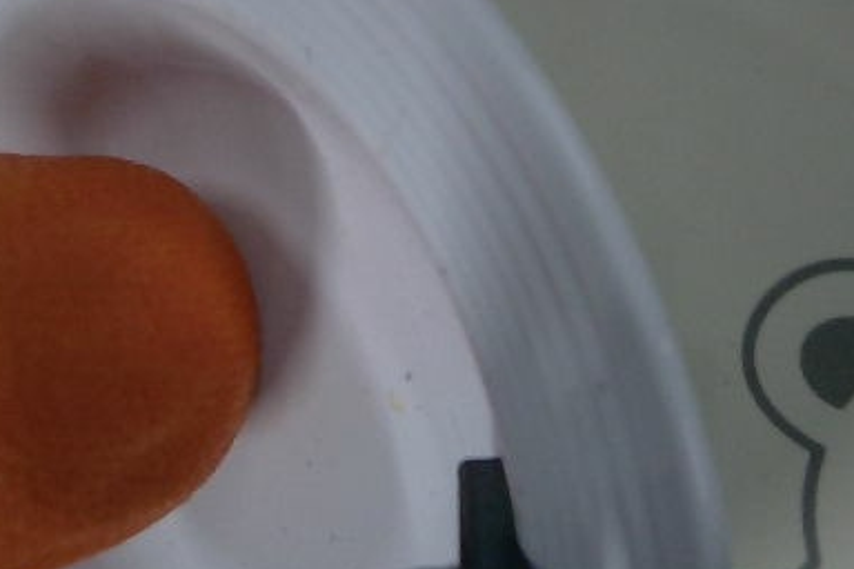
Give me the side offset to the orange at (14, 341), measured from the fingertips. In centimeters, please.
About 7.3 centimeters to the left.
